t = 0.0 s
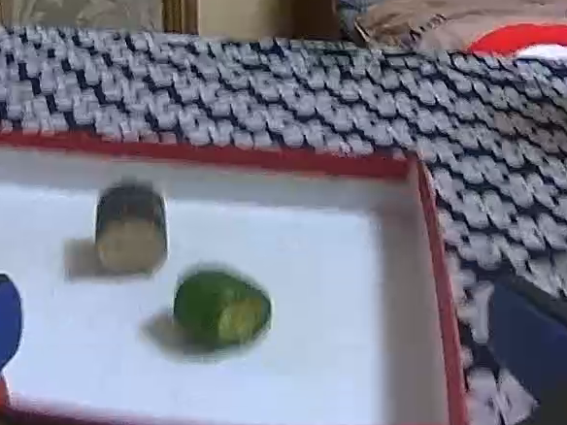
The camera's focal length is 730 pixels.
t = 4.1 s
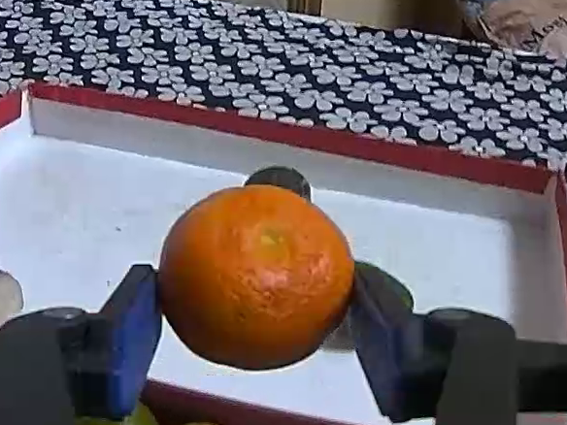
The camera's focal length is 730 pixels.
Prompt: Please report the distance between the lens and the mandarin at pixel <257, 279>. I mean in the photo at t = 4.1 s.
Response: Approx. 129 millimetres

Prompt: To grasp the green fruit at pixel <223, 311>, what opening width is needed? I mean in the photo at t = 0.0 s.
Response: Approx. 40 millimetres

